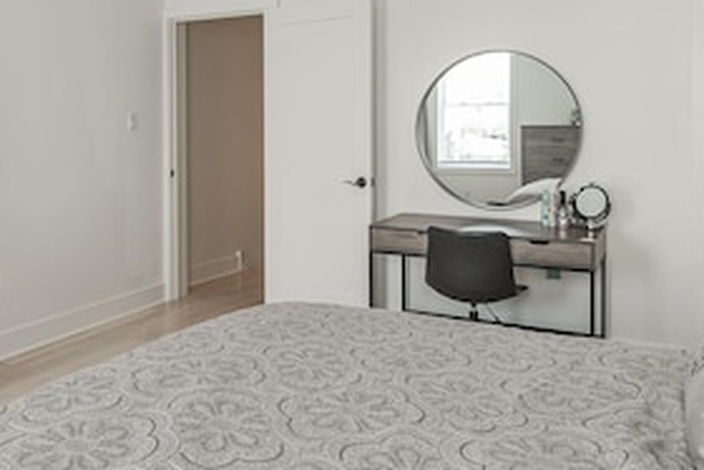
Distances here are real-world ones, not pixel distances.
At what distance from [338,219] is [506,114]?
1185 mm

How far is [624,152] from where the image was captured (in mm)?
4241

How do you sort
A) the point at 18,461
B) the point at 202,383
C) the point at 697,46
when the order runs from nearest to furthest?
the point at 18,461 → the point at 202,383 → the point at 697,46

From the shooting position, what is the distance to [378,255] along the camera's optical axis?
4.71 metres

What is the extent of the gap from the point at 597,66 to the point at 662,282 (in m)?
1.17

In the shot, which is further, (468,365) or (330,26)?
(330,26)

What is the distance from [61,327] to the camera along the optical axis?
443 cm

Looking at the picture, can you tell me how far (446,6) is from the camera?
4446 millimetres

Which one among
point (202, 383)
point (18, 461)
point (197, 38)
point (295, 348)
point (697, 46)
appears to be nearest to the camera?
point (18, 461)

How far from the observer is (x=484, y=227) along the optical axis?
165 inches

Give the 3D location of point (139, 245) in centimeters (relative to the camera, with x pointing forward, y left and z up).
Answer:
(510, 148, -7)

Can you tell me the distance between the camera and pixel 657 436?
1.60 meters

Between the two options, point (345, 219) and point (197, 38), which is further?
point (197, 38)

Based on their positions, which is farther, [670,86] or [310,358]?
[670,86]

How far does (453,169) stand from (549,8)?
3.41 ft

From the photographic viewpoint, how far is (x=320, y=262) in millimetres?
4867

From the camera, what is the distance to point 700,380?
1608mm

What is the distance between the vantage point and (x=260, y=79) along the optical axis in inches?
265

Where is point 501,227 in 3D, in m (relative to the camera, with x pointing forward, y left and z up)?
(4.26, -0.77, 0.06)

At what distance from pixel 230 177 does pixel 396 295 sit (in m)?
2.13

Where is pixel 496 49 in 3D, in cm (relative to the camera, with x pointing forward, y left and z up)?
(438, -80, 107)

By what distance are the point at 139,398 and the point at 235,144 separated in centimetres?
488

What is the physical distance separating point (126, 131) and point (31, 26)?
1063 millimetres
